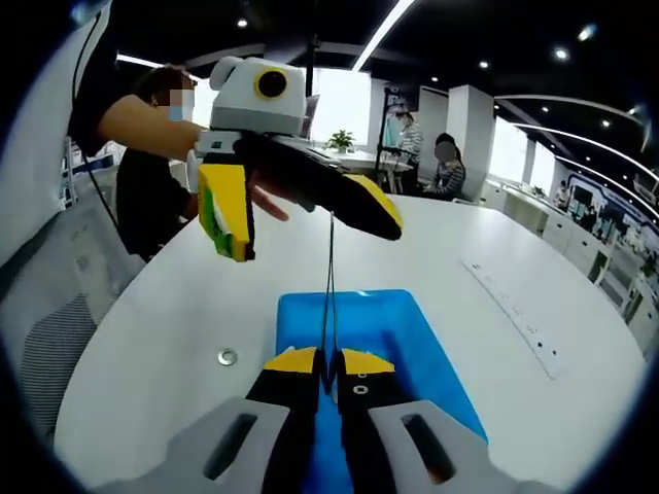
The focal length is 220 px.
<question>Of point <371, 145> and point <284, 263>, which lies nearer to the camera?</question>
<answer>Going with point <284, 263>.</answer>
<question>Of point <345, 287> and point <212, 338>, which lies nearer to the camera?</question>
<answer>Going with point <212, 338>.</answer>
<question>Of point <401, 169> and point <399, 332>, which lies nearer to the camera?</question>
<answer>Going with point <399, 332>.</answer>
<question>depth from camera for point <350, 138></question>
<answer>Close to 291.9 cm.</answer>
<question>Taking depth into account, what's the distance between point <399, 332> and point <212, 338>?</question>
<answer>It comes to 19.1 cm.</answer>
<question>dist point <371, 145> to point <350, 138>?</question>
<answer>Estimated: 129.7 cm.</answer>
